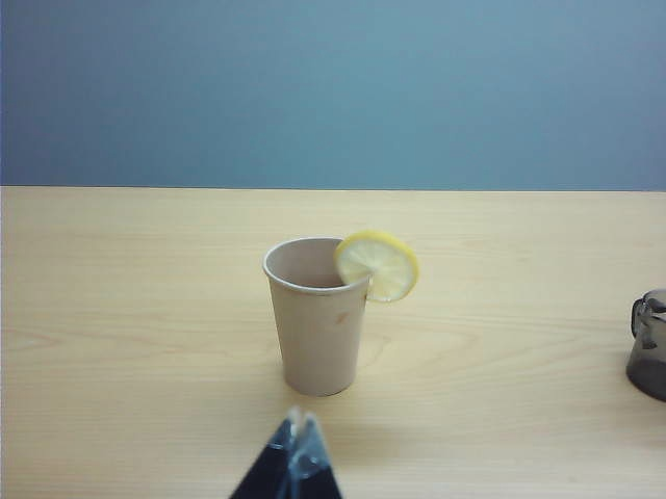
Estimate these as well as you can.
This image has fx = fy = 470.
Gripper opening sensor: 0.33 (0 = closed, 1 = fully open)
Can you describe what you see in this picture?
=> A beige cup with a lemon slice on its rim stands on a light wooden table in front of a blue-grey wall, with a dark glass-like object partly visible at the right edge.
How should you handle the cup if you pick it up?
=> Grip it gently and keep it upright
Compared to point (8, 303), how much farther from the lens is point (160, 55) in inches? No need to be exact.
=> Around 8 inches.
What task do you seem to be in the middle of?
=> Possibly reaching for a cup
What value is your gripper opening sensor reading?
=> 0.33
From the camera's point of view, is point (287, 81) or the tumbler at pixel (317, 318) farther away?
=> Point (287, 81).
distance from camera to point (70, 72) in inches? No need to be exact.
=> Around 26 inches.
